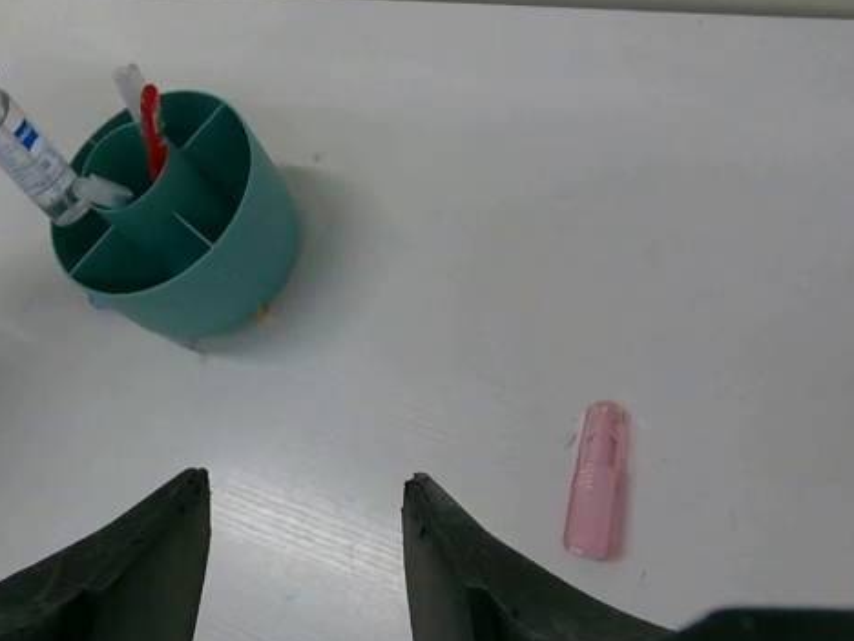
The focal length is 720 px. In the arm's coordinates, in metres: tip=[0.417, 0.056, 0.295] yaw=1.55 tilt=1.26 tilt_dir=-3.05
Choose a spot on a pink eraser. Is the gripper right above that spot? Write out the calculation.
Pink eraser: at (597, 483)
Spot straight below the gripper: (492, 603)
Error right in the image ≈ 0.062 m
Error up in the image ≈ 0.060 m
Image right, in the arm's axes = (cos(yaw), sin(yaw)) = (cos(1.55), sin(1.55)) = (0.021, 1.000)
Image up, in the arm's axes = (-sin(yaw), cos(yaw)) = (-1.000, 0.021)
Move = error right · image right + error up · image up = 0.062 · (0.021, 1.000) + 0.060 · (-1.000, 0.021) = (-0.059, 0.063) m
New position = tip + move = (0.417, 0.056) + (-0.059, 0.063) = (0.358, 0.119) m
Distance to move = √((-0.059)² + 0.063²) = 0.086 m
Lined up (within 0.02 m)? 0.086 ≥ 0.02, so no
